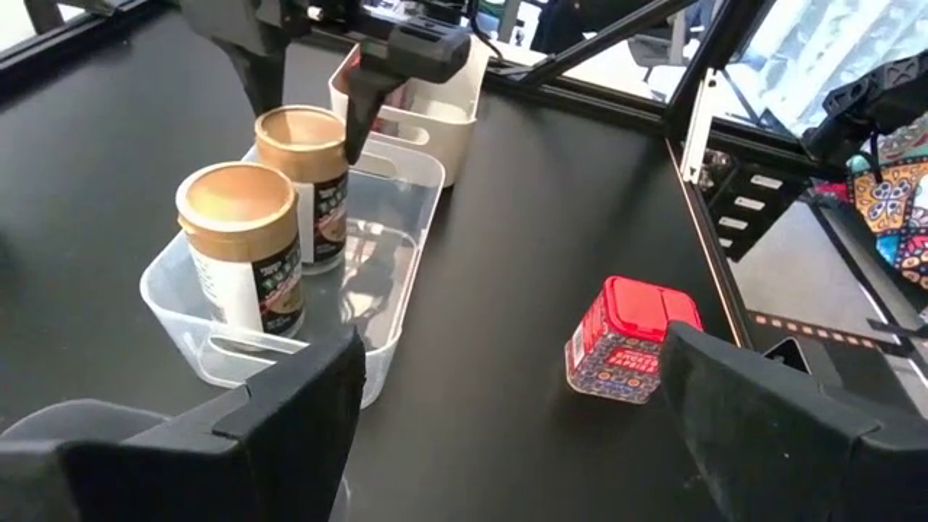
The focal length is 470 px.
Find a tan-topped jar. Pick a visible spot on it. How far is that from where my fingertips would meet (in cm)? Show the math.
Where the fingertips would meet: pixel (511, 347), depth ≈ 11.0 cm
Tan-topped jar: pixel (297, 131), depth ≈ 30.3 cm
Ahead = object depth - fingertip depth = 30.3 - 11.0 = 19.3 cm
Right of the fingertips ≈ -12.0 cm
Down from the fingertips ≈ -10.6 cm
Straight-line distance = √(ahead² + right² + down²) = √(19.3² + (-12.0)² + (-10.6)²) = 25.1 cm
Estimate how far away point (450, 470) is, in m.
0.29
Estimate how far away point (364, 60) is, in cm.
25.8
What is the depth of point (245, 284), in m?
0.26
